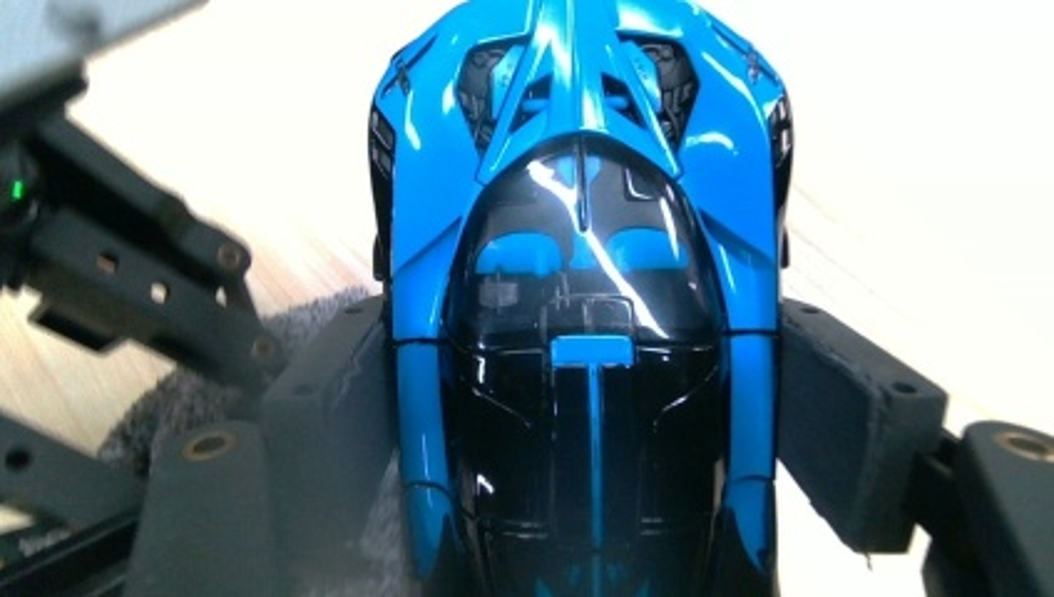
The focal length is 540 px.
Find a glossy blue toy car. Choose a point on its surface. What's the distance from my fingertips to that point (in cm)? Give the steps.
Where the fingertips would meet: pixel (568, 329), depth ~ 11.2 cm
Glossy blue toy car: pixel (580, 118), depth ~ 7.5 cm
Forward = object depth - fingertip depth = 7.5 - 11.2 = -3.7 cm
Right of the fingertips ~ -0.1 cm
Down from the fingertips ~ -3.2 cm
Straight-line distance = sqrt(forward**2 + right**2 + down**2) = sqrt((-3.7)**2 + (-0.1)**2 + (-3.2)**2) = 4.9 cm
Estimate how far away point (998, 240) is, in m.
0.199
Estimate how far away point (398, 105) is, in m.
0.076
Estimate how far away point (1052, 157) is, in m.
0.208
